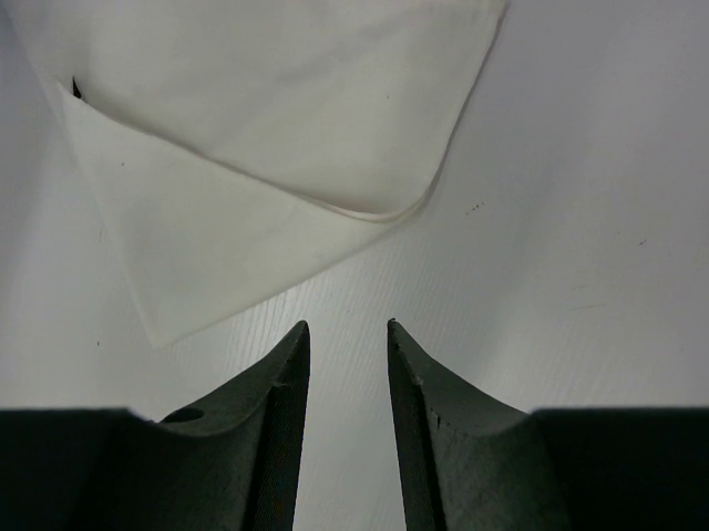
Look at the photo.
distance, fingertips to the cloth near column 252, row 138:
22.7 centimeters
